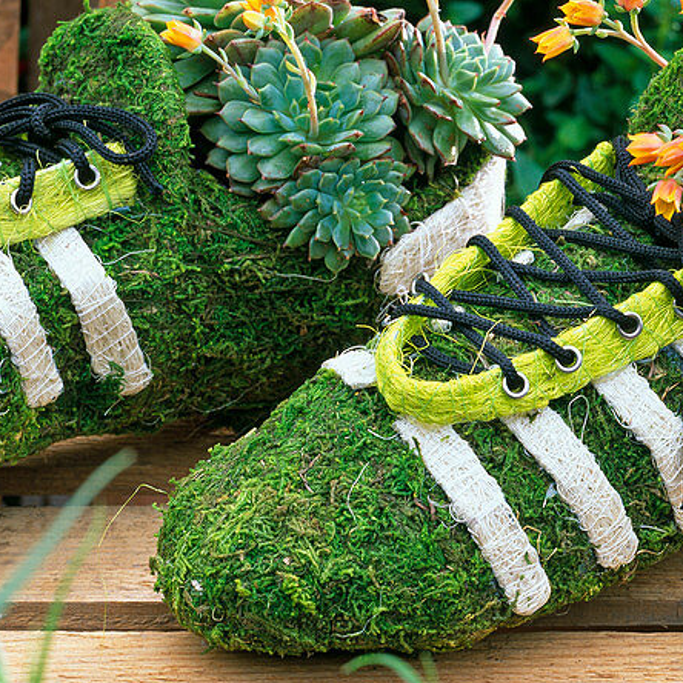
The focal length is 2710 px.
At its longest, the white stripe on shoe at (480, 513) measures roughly 0.071 metres.
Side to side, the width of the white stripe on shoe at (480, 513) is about 0.015 metres.
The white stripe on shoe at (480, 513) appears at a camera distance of 0.829 metres.
